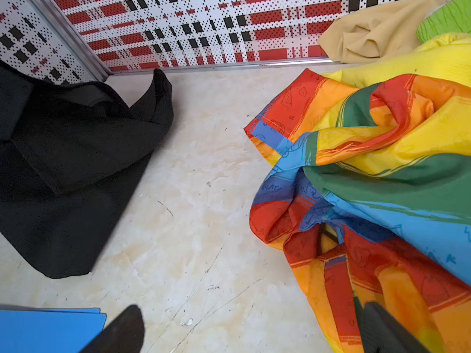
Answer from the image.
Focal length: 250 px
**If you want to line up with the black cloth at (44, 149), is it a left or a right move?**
Left, no doubt.

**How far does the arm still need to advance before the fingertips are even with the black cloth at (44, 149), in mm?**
Roughly 285 millimeters.

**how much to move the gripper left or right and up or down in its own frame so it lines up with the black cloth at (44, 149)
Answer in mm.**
Go 302 millimeters to the left and 45 millimeters down.

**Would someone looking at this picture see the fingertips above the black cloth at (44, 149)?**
No.

